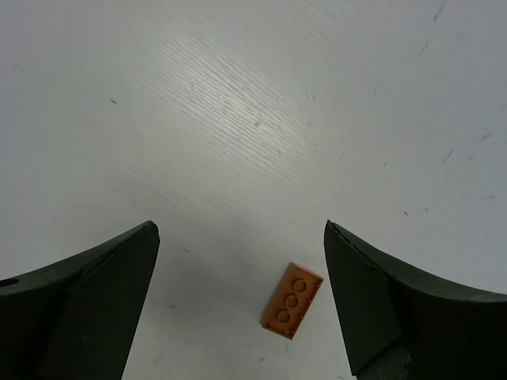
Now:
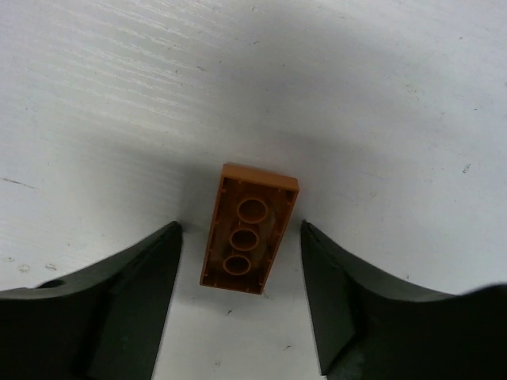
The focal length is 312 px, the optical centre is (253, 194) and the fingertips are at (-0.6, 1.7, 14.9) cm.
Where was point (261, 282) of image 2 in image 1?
[294, 331]
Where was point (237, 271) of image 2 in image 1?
[284, 320]
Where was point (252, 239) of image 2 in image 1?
[296, 302]
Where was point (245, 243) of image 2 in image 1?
[291, 304]
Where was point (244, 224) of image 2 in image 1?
[294, 292]
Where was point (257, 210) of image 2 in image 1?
[302, 285]
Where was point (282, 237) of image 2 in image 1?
[311, 302]
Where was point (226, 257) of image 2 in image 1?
[281, 311]
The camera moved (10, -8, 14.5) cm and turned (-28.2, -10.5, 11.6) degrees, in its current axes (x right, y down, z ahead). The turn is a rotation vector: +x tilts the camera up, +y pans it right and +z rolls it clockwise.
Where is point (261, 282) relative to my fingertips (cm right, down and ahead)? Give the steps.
In image 1: (294, 331)
Lens distortion: small
Without the rotation = (294, 331) rotated by (28.2, 10.5, -11.6) degrees = (360, 156)
Disparity in y = 156 - 282 = -126 px
Pixels from centre = 156 - 194 = -38 px
Depth = (focal length × move down - pixels from centre × move ahead) / disparity = (312 × (-8) - (-38) × 14.5) / (-126) = (-2496 - (-551)) / (-126) = -1945 / (-126) = 15.4 cm
Right of the camera = (x - centre x) × depth / focal length = (261 - 253) × 15.4 / 312 = 0.4 cm
Down from the camera = (y - centre y) × depth / focal length = (282 - 194) × 15.4 / 312 = 4.3 cm
From the fingertips = (right, down, depth) - fingertips = (0.4, 4.3, 15.4) - (-0.6, 1.7, 14.9) = (1.0, 2.6, 0.5) cm
Is that point where the fingertips would close? no
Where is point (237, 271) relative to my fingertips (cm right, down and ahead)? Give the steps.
In image 1: (284, 320)
Lens distortion: small
Without the rotation = (284, 320) rotated by (28.2, 10.5, -11.6) degrees = (349, 148)
Disparity in y = 148 - 271 = -123 px
Pixels from centre = 148 - 194 = -46 px
Depth = (focal length × move down - pixels from centre × move ahead) / disparity = (312 × (-8) - (-46) × 14.5) / (-123) = (-2496 - (-667)) / (-123) = -1829 / (-123) = 14.9 cm
Right of the camera = (x - centre x) × depth / focal length = (237 - 253) × 14.9 / 312 = -0.8 cm
Down from the camera = (y - centre y) × depth / focal length = (271 - 194) × 14.9 / 312 = 3.7 cm
From the fingertips = (right, down, depth) - fingertips = (-0.8, 3.7, 14.9) - (-0.6, 1.7, 14.9) = (-0.2, 2.0, 0.0) cm
Is that point where the fingertips would close? maybe
